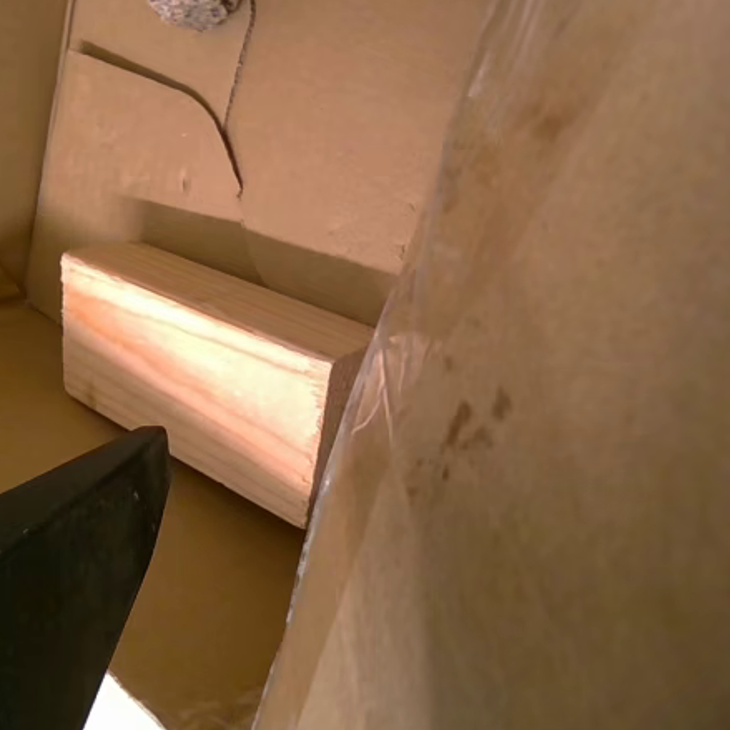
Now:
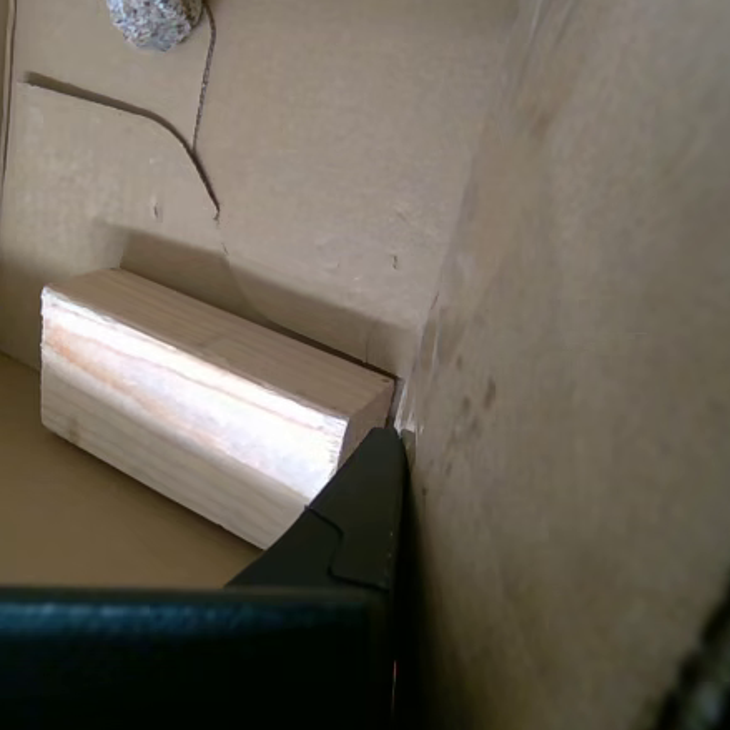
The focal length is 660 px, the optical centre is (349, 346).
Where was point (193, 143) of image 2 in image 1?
[224, 121]
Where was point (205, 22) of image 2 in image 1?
[246, 4]
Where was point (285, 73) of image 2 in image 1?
[315, 59]
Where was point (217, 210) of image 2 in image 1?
[240, 187]
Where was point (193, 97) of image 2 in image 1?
[229, 76]
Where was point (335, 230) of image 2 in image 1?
[348, 215]
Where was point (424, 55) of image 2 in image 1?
[449, 49]
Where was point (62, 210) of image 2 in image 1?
[99, 176]
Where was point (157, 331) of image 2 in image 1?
[166, 296]
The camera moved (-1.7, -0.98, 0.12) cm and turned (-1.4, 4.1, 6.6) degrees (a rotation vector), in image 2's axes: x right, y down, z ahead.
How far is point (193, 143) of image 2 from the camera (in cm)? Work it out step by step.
Same point in image 1: (224, 121)
Lens distortion: small
Without the rotation = (224, 121) rotated by (1.4, -4.1, -6.6) degrees = (146, 118)
Parallax in x = 146 − 193 = -47 px
Pixels from centre = 146 − 349 = -203 px
Depth = (focal length × move right − pixels from centre × move ahead) / parallax = (660 × (-1.7) − (-203) × 0.12) / (-47) = (-1122 − (-24.36)) / (-47) = -1097.64 / (-47) = 23.4 cm
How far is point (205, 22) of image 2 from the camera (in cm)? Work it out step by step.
Same point in image 1: (246, 4)
Lens distortion: small
Without the rotation = (246, 4) rotated by (1.4, -4.1, -6.6) degrees = (154, -5)
Parallax in x = 154 − 205 = -51 px
Pixels from centre = 154 − 349 = -195 px
Depth = (focal length × move right − pixels from centre × move ahead) / parallax = (660 × (-1.7) − (-195) × 0.12) / (-51) = (-1122 − (-23.4)) / (-51) = -1098.6 / (-51) = 21.5 cm
